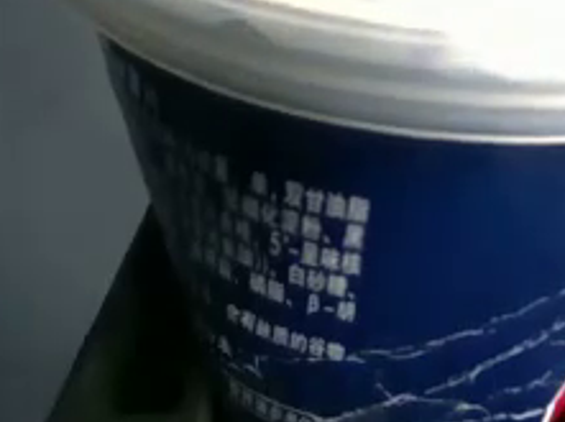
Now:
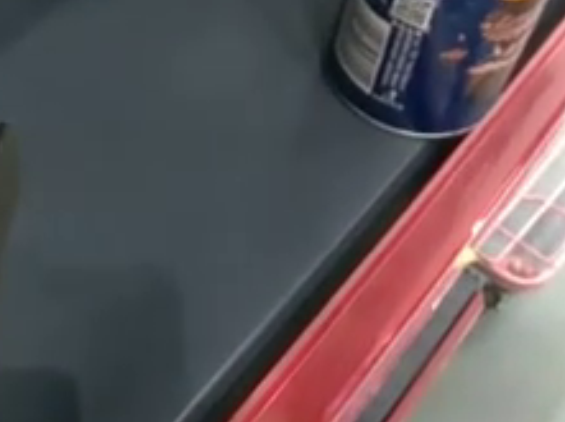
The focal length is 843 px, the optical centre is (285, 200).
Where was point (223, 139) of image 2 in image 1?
out of view
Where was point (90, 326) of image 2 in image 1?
out of view
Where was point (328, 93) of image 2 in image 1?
out of view
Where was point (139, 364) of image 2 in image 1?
out of view
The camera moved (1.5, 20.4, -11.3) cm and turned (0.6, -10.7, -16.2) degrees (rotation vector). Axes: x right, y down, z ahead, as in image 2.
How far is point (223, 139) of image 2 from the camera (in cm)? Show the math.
Same point in image 1: out of view, so can't triangulate
Estimated depth ≈ 28.3 cm
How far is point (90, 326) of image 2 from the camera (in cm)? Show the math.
Same point in image 1: out of view, so can't triangulate
Estimated depth ≈ 24.1 cm
